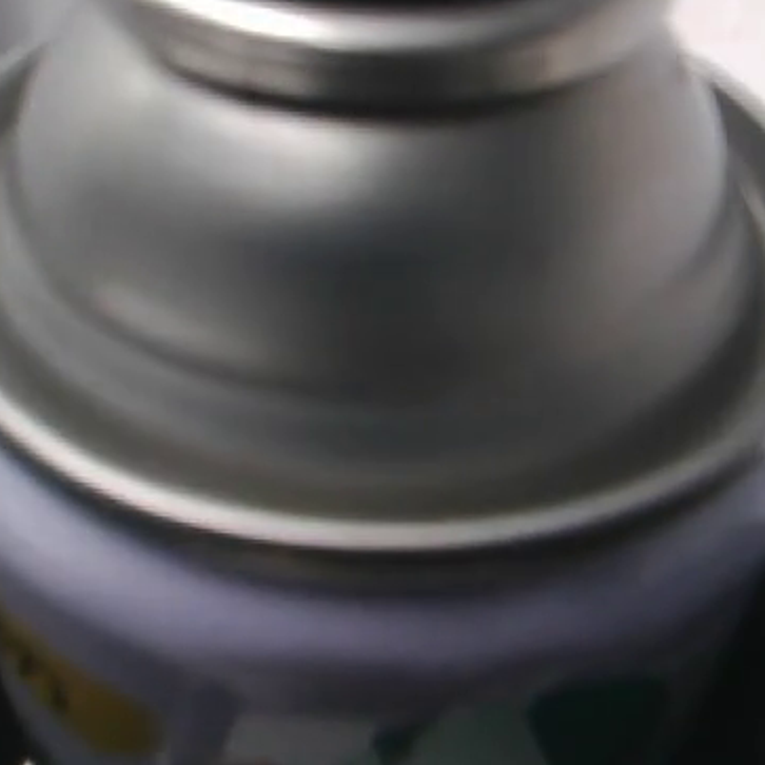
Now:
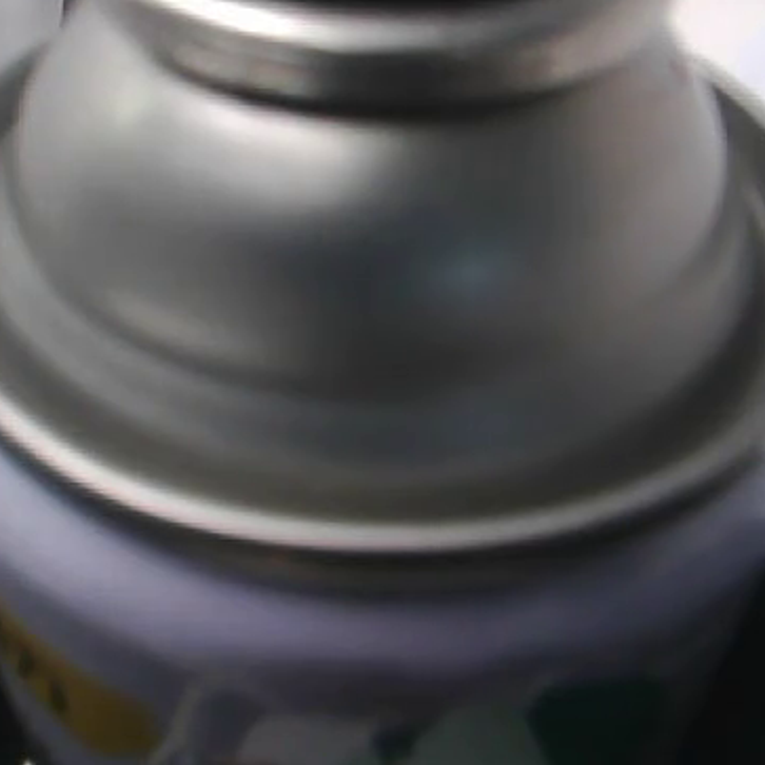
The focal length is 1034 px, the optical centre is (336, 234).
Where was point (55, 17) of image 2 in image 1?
out of view
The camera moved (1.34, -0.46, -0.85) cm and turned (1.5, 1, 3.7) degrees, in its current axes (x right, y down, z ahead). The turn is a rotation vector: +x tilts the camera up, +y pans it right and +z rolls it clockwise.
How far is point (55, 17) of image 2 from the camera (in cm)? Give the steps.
Same point in image 1: out of view, so can't triangulate
Depth ≈ 71.9 cm
